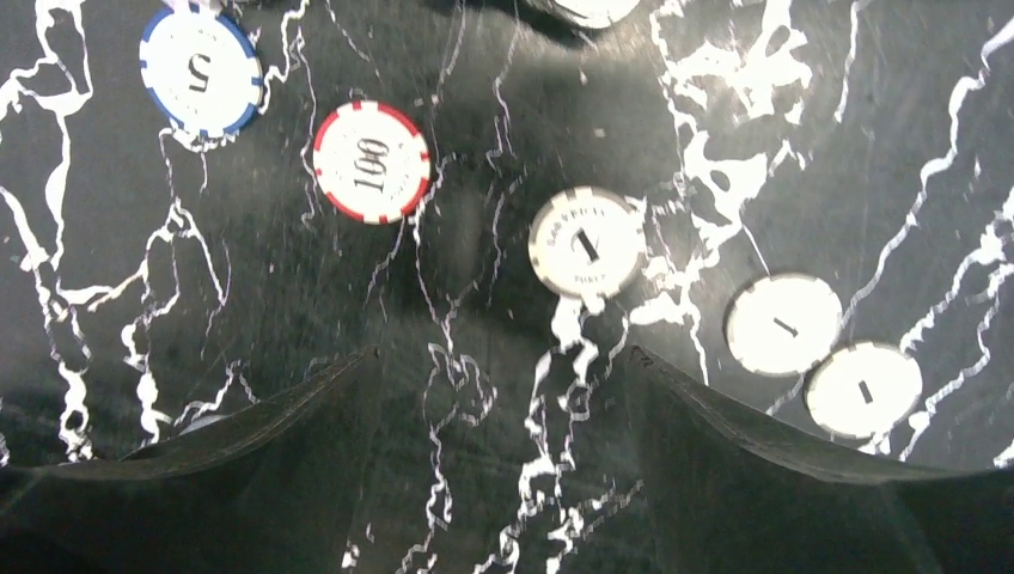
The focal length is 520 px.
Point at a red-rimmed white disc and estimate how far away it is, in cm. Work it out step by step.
Location: (371, 152)
Edges: (319, 129), (423, 194)
Size in pixels = sqrt((423 - 319)**2 + (194 - 129)**2) = 123 px
Actual size ~ 4.0 cm
Depth = focal length * actual size / size in pixels = 520 * 4.0 / 123 = 16.9 cm
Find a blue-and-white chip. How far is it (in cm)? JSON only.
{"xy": [202, 74], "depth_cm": 16.7}
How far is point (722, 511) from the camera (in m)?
0.084
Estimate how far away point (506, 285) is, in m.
0.190
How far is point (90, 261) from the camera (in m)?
0.199
